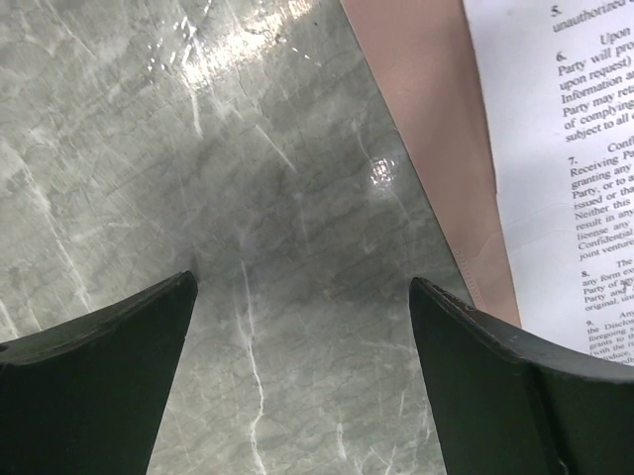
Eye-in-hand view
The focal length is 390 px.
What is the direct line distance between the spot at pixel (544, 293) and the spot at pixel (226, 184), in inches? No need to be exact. It comes to 5 in.
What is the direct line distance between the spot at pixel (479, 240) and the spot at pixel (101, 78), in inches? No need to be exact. It comes to 6 in.
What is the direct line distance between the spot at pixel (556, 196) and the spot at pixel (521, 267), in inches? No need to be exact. It comes to 1 in.
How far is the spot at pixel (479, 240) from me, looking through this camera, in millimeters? 144 mm, roughly.
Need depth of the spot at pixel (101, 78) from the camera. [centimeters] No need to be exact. 12 cm or so.
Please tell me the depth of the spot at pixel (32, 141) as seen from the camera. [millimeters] That's 133 mm.
